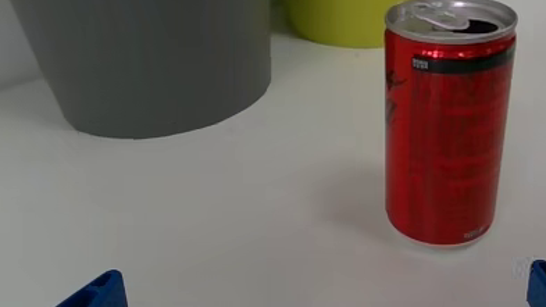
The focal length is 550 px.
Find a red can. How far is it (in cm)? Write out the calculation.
Position in the image: (448, 78)
Endpoints: (386, 121), (505, 121)
Apparent span = 505 − 386 = 119 px
Real span ≈ 4.8 cm
Distance from the camera = focal length × real span / apparent span = 550 × 4.8 / 119 = 22.2 cm
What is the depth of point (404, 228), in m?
0.250
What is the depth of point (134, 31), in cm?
31.3
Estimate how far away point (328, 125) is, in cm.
35.2
